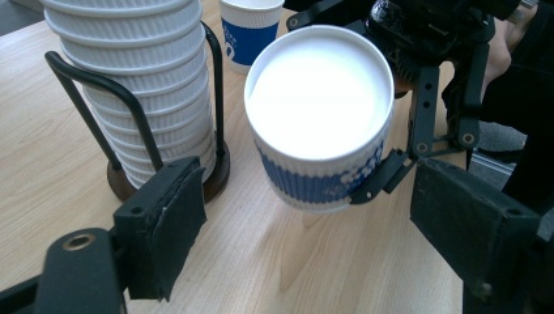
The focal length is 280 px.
Along whichever side is longest, how long is the cup at [320, 87]? Tell me briefly. Around 9.1cm long.
Could you tell me the width of the cup at [320, 87]? Tell me briefly. 5.5cm or so.
